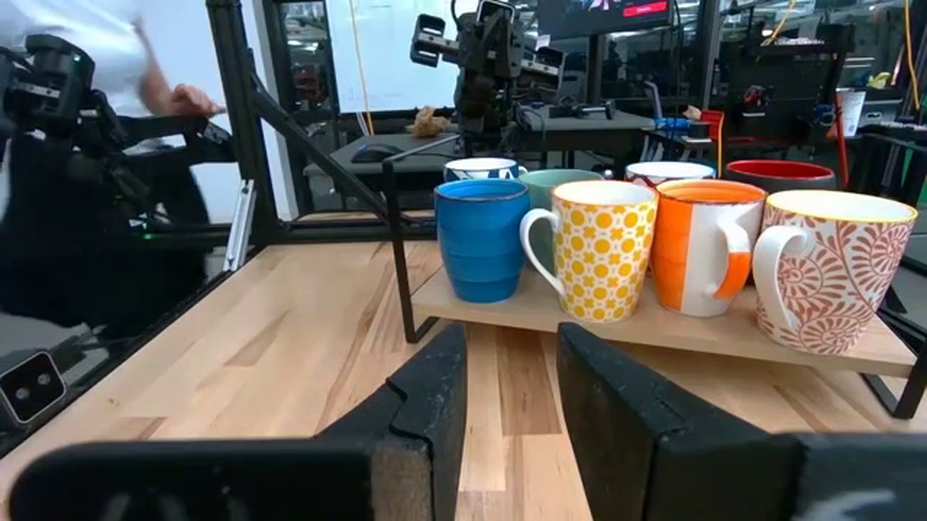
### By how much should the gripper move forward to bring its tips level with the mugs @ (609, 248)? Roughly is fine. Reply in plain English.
It's 25 cm.

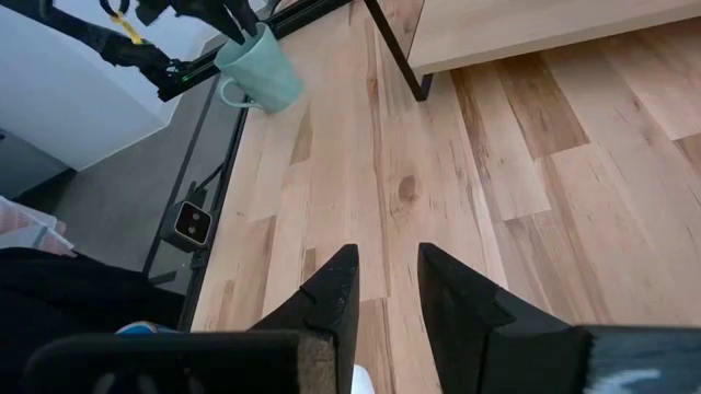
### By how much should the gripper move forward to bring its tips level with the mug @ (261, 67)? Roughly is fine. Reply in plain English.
It's 41 cm.

